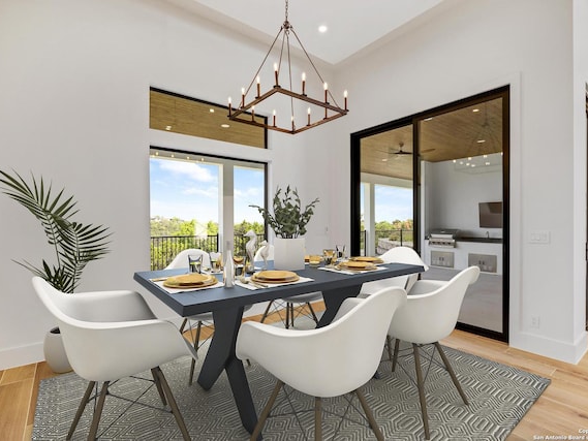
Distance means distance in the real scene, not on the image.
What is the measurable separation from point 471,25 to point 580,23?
84 centimetres

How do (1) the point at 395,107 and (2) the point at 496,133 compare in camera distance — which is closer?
(2) the point at 496,133

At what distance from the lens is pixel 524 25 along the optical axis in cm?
274

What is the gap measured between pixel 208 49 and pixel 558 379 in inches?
170

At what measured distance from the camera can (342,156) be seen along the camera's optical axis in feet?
14.9

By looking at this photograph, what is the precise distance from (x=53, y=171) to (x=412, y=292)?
10.0 feet

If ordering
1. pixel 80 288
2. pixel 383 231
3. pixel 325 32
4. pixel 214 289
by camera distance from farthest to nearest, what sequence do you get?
1. pixel 383 231
2. pixel 325 32
3. pixel 80 288
4. pixel 214 289

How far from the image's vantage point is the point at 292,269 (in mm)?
2166

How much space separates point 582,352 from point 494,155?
71.9 inches

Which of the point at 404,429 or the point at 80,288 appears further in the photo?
the point at 80,288

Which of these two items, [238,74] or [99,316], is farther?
[238,74]

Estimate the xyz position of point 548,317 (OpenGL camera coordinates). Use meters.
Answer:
(2.10, -0.80, -2.60)

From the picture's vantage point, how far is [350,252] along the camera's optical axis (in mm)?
4433

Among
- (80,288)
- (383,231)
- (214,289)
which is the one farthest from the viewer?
(383,231)

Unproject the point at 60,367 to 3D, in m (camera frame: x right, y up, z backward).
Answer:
(-1.74, -1.09, -2.31)

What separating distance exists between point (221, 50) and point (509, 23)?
288 centimetres

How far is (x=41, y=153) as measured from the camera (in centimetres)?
257

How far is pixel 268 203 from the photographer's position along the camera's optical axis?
408 cm

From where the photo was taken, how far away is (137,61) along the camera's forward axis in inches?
119

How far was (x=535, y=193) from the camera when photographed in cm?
267

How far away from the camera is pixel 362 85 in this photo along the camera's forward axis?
4219 millimetres

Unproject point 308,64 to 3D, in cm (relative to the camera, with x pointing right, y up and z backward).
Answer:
(20, 220, -439)

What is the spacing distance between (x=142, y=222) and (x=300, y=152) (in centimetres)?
222
